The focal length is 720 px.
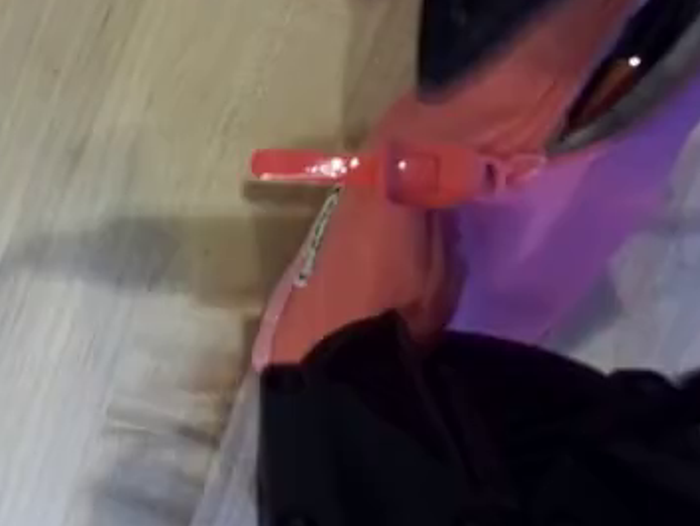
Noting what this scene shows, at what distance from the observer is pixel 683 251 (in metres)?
0.304

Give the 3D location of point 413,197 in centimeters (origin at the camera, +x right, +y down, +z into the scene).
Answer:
(1.6, -1.7, 19.6)

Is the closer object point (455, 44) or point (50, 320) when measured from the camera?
point (455, 44)

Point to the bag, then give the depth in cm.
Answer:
(570, 225), 23.0 cm

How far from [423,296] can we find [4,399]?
173mm

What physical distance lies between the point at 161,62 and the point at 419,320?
0.160 meters

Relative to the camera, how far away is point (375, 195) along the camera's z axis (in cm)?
19.9

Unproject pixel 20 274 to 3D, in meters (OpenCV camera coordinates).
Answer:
(-0.128, 0.004, 0.267)

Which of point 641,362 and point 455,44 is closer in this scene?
point 455,44

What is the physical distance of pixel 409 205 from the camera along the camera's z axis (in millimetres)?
199

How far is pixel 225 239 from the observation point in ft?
0.916

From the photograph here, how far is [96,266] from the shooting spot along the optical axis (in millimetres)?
271

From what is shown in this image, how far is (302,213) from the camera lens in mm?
285

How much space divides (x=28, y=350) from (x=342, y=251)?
0.141 meters

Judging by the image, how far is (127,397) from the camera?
10.61 inches

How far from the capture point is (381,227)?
19.6 centimetres

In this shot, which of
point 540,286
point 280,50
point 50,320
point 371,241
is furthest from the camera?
point 280,50

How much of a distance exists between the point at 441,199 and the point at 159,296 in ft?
0.413
